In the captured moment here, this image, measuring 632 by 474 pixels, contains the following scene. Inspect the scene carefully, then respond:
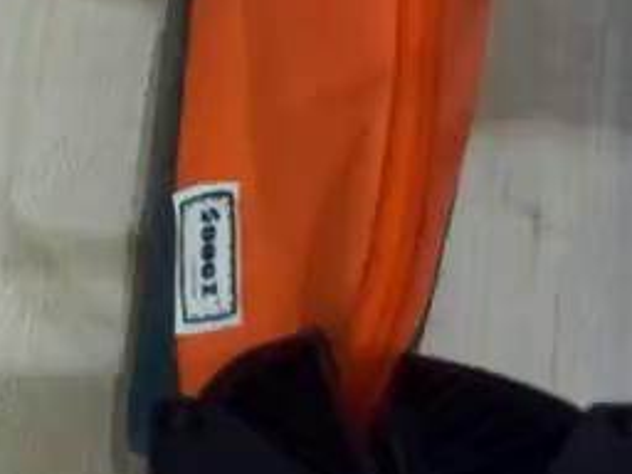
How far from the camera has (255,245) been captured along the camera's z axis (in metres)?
0.22

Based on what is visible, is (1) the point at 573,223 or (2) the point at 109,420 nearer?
(2) the point at 109,420

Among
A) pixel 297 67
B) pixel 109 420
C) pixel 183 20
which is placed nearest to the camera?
pixel 297 67

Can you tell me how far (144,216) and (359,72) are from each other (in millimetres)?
95

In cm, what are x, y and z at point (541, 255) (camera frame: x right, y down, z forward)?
(7.1, 0.7, 31.2)

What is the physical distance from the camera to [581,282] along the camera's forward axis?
31.3cm

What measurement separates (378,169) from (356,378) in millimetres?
44

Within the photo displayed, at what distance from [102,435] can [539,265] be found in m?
0.15

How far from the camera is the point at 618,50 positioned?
0.34m

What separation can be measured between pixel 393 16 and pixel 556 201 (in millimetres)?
136

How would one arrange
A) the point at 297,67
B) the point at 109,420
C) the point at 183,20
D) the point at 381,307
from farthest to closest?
the point at 183,20 → the point at 109,420 → the point at 297,67 → the point at 381,307

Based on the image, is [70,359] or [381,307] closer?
[381,307]

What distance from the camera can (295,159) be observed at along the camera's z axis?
0.688 ft

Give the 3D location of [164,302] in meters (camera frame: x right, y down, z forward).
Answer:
(-0.045, 0.019, 0.264)

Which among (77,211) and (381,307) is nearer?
(381,307)

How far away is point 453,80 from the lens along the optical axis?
0.692 feet

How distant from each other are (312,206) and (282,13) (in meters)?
0.05

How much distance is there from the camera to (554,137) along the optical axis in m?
0.33

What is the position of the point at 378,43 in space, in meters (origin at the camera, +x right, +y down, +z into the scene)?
(0.012, -0.041, 0.204)

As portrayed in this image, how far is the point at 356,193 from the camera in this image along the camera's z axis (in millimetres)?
199

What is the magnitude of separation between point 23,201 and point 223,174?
0.07 meters

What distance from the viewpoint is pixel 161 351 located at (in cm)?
25.8

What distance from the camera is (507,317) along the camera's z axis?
301 millimetres
